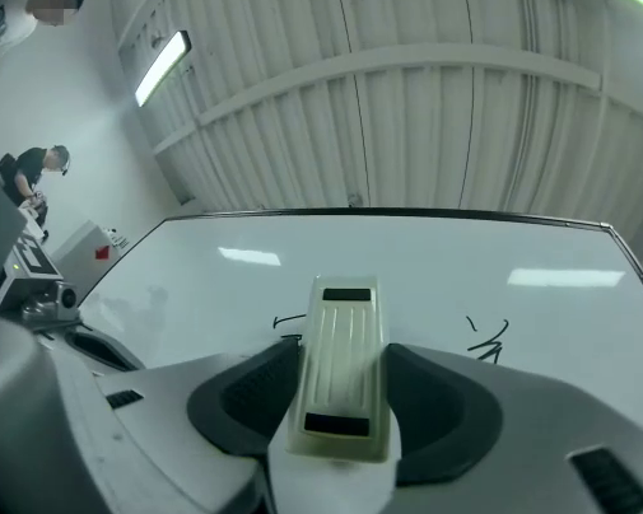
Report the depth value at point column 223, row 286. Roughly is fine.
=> 0.25 m
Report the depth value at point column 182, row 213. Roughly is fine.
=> 2.34 m
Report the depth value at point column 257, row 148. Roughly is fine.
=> 1.53 m
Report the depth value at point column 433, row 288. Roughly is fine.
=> 0.16 m
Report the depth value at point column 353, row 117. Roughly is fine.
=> 1.05 m
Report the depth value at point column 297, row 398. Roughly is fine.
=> 0.09 m
